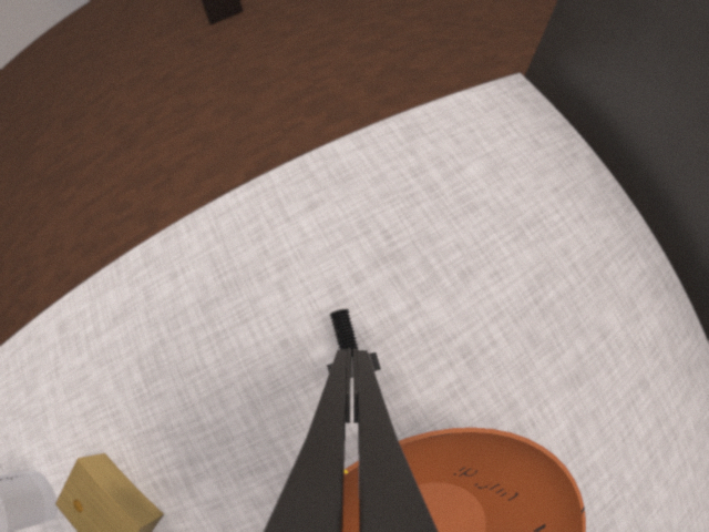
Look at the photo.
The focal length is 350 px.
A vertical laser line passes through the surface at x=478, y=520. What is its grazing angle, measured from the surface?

90 degrees.

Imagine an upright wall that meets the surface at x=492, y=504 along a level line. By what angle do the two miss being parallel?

47 degrees.

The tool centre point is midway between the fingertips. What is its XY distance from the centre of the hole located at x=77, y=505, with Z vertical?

8.5 in.

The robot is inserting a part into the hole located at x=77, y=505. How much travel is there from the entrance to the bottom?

0.3 in.

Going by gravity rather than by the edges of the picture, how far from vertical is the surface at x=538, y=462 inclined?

27 degrees.

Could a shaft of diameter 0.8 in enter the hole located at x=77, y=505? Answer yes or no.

No.

